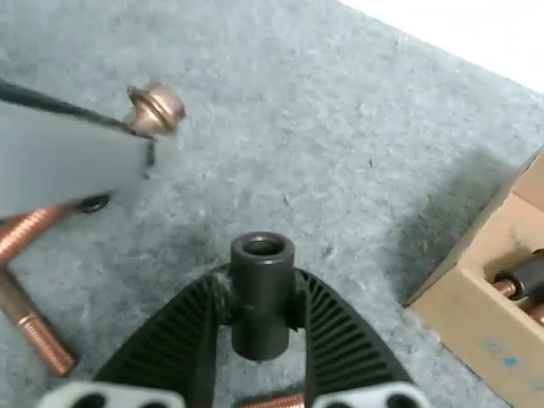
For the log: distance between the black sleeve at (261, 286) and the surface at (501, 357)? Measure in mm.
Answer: ~139 mm
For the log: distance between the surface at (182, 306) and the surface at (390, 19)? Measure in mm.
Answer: ~405 mm
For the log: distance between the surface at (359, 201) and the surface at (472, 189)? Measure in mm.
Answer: ~92 mm
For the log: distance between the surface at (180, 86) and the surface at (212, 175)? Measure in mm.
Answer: ~89 mm
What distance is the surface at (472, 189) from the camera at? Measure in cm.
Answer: Roughly 27.8 cm.
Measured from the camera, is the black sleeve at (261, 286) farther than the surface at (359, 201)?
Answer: no
